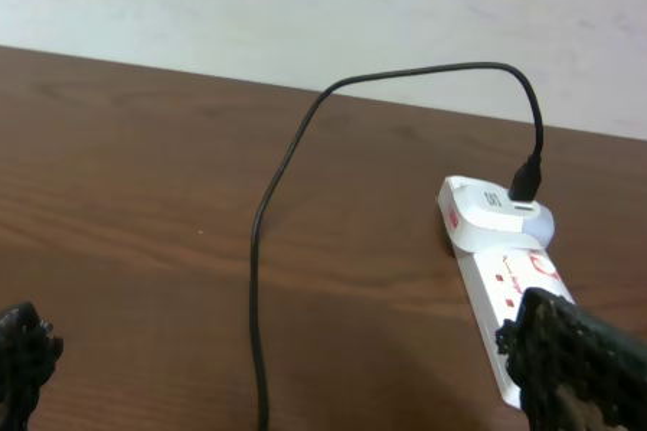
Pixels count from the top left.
- left/right shift for the narrow white power strip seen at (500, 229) (mm; count right as positive): 161
- the narrow white power strip ahead of fingertips along the gripper's axis (mm): 208
